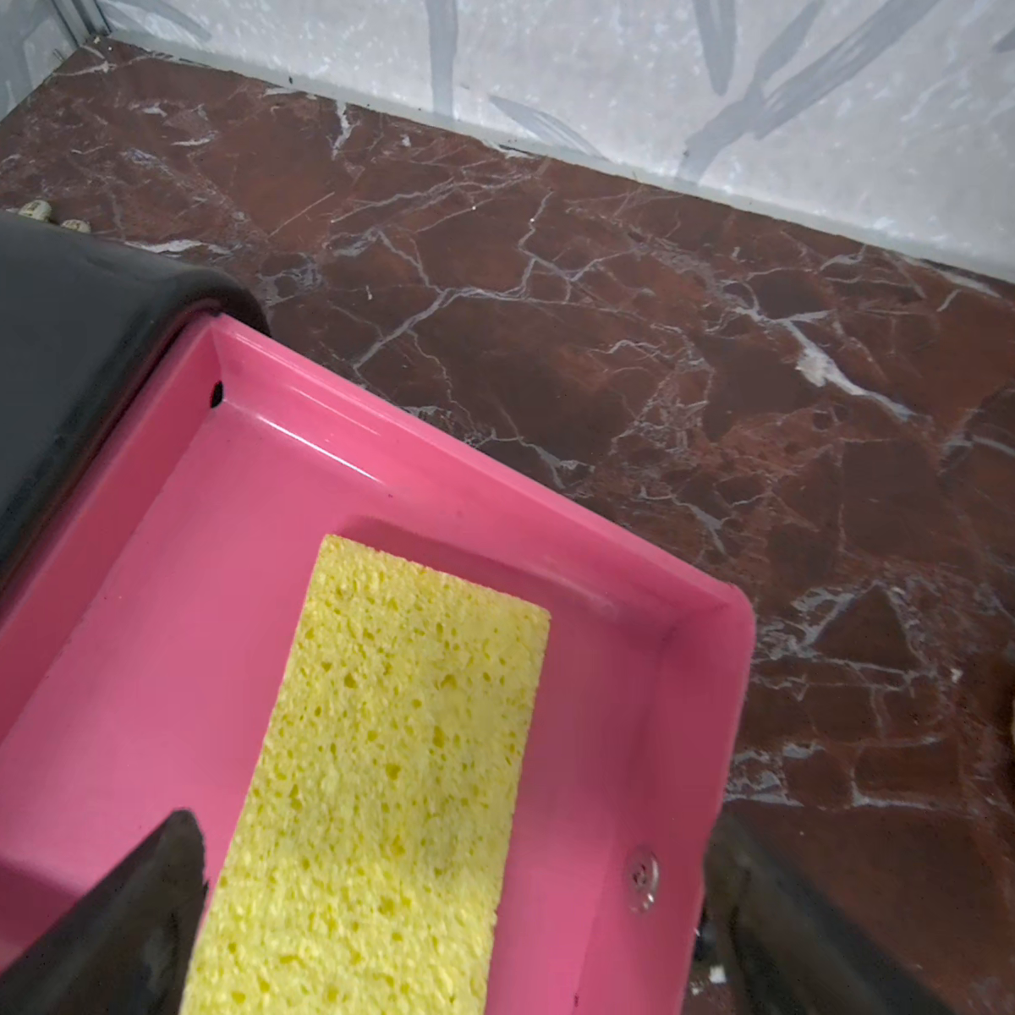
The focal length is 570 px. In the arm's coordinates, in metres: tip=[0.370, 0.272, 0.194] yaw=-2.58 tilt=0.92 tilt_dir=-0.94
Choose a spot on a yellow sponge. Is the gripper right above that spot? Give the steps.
Yellow sponge: at (350, 918)
Where the gripper would land: (475, 827)
Gap right in the picture ≈ -0.033 m
Gap up in the picture ≈ -0.019 m
Picture right, in the arm's axes = (cos(yaw), sin(yaw)) = (cos(-2.58), sin(-2.58)) = (-0.846, -0.533)
Picture up, in the arm's axes = (-sin(yaw), cos(yaw)) = (0.533, -0.846)
Move = gap right × picture right + gap up × picture up = -0.033 × (-0.846, -0.533) + (-0.019) × (0.533, -0.846) = (0.018, 0.034) m
Goal = tip + move = (0.370, 0.272) + (0.018, 0.034) = (0.388, 0.306) m
Length of the move = √(0.018² + 0.034²) = 0.038 m
Lined up (within 0.02 m)? 0.038 ≥ 0.02, so no
